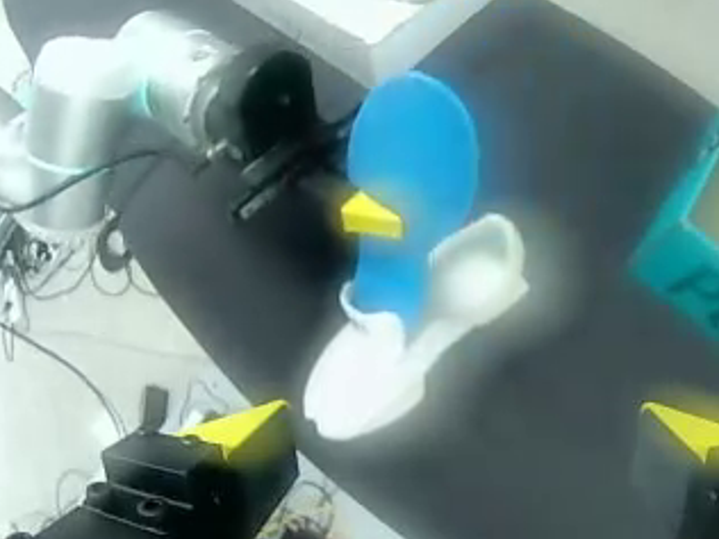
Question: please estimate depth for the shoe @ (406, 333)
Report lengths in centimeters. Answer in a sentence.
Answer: Seen from the camera, the shoe @ (406, 333) lies at a depth of 42.0 centimeters.

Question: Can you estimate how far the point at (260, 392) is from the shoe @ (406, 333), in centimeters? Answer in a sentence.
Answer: distance from the shoe @ (406, 333) to the point at (260, 392) is roughly 22.8 centimeters

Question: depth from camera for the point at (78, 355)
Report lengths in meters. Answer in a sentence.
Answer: Measured from the camera, the point at (78, 355) is 1.508 meters away.

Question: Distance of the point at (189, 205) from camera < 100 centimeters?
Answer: Yes

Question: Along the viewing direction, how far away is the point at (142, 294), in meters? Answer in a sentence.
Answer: From where the picture was taken, the point at (142, 294) is about 1.503 meters away.

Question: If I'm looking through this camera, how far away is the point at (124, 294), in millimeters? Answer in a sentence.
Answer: The range from the camera to the point at (124, 294) is 1521 millimeters.

